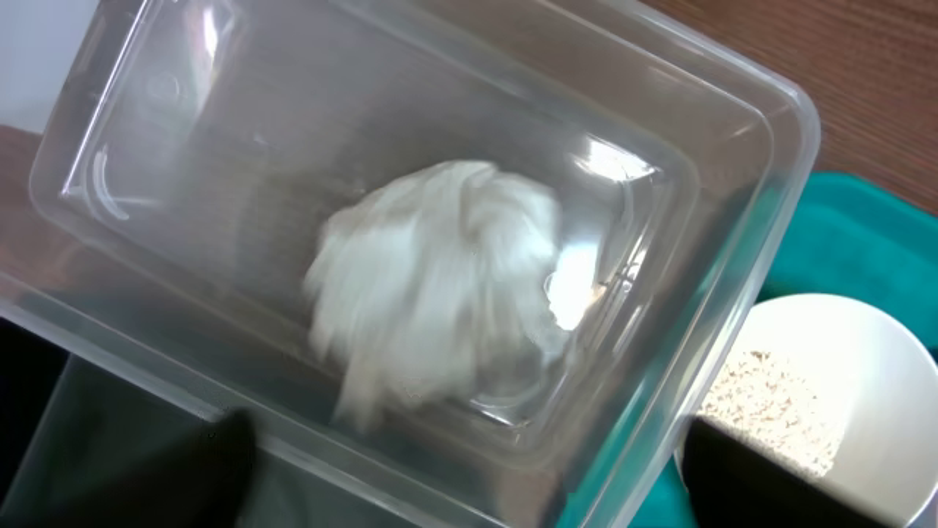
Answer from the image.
Query: Suppose the teal tray at (x=858, y=251) and a cup placed at the exact middle of the image trade positions. Which way does the teal tray at (x=858, y=251) travel, left or right?
Result: left
Query: Scanning this image left to right, as in English, would you reach the teal tray at (x=858, y=251) after or before the centre?
Result: after
